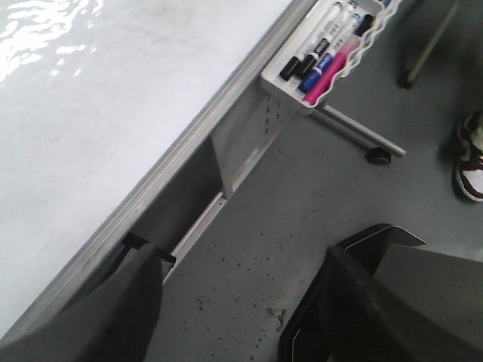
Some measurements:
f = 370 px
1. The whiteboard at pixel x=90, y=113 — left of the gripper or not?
Yes
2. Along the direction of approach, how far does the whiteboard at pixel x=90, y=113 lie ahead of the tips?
14.9 cm
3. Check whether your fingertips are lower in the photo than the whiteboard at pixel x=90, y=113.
Yes
